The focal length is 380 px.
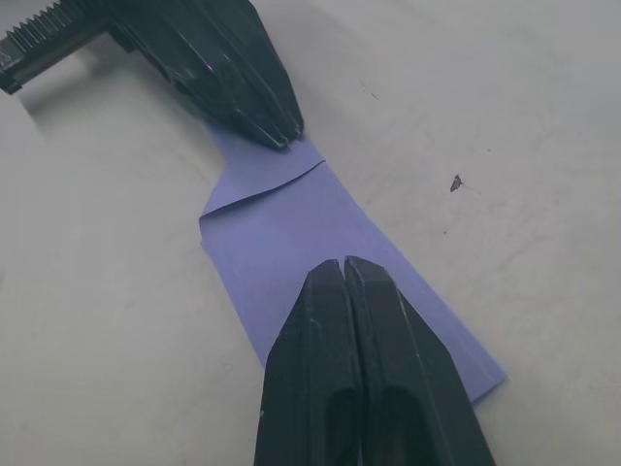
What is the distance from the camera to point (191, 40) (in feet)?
0.35

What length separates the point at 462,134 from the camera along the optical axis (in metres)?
0.13

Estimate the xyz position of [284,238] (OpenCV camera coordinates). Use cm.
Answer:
(-0.8, 0.2, 11.2)

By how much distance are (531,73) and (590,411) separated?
12.0cm

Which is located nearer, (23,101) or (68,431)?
(68,431)

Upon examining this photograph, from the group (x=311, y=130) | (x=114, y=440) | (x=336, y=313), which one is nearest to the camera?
(x=336, y=313)

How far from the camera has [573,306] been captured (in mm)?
103

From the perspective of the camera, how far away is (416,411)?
0.06 metres

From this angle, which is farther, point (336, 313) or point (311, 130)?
point (311, 130)

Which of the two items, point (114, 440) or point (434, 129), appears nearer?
point (114, 440)

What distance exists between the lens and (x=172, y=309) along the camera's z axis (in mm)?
107

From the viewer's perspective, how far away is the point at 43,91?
14.5cm

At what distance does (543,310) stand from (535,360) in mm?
15

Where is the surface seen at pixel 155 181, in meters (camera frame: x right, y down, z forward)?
(-0.052, -0.016, 0.126)

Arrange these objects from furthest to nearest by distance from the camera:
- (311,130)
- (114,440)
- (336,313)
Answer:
(311,130)
(114,440)
(336,313)

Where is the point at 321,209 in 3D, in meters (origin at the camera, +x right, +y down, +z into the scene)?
(0.003, -0.006, 0.117)

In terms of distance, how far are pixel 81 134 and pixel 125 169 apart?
2.6 cm

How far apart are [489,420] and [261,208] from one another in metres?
0.08

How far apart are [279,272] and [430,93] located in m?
0.09

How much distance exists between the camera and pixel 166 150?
131mm

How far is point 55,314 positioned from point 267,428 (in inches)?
3.44

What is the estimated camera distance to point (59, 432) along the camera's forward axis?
9.6 cm

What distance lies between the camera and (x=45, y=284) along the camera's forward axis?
11.3cm
